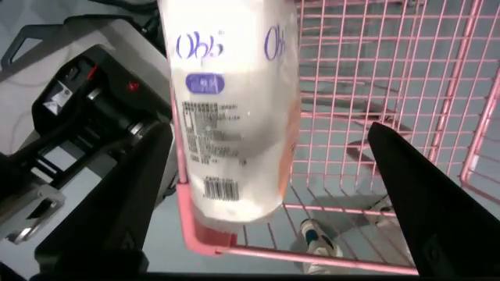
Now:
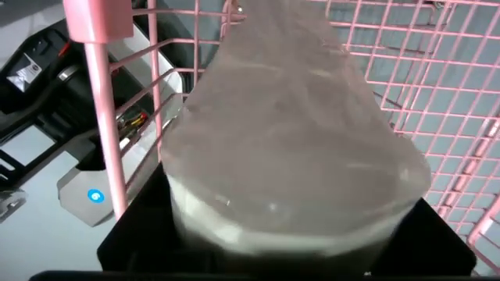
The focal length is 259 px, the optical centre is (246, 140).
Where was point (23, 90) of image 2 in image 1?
[56, 113]
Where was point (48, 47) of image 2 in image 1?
[78, 73]
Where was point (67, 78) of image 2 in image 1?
[94, 98]
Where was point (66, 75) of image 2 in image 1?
[92, 96]
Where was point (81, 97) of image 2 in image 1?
[106, 113]
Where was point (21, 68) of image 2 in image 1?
[55, 94]
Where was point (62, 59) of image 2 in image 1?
[90, 82]
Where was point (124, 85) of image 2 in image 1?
[143, 98]
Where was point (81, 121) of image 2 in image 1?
[107, 133]
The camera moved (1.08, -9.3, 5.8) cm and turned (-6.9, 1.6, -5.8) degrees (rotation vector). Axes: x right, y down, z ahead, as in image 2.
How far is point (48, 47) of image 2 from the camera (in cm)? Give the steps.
In image 1: (78, 73)
Lens distortion: small
Corrected for the turn = (78, 73) rotated by (6.9, -1.6, 5.8) degrees = (70, 18)
Parallax in y = 18 - 47 = -29 px
Pixels from centre = 18 - 140 = -122 px
Depth = (focal length * move down - pixels from centre * move ahead) / parallax = (259 * (-9.3) - (-122) * 5.8) / (-29) = (-2408.7 - (-707.6)) / (-29) = -1701.1 / (-29) = 58.7 cm
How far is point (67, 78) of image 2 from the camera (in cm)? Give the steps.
In image 1: (94, 98)
Lens distortion: small
Corrected for the turn = (94, 98) rotated by (6.9, -1.6, 5.8) degrees = (86, 48)
Parallax in y = 48 - 78 = -30 px
Pixels from centre = 48 - 140 = -92 px
Depth = (focal length * move down - pixels from centre * move ahead) / parallax = (259 * (-9.3) - (-92) * 5.8) / (-30) = (-2408.7 - (-533.6)) / (-30) = -1875.1 / (-30) = 62.5 cm
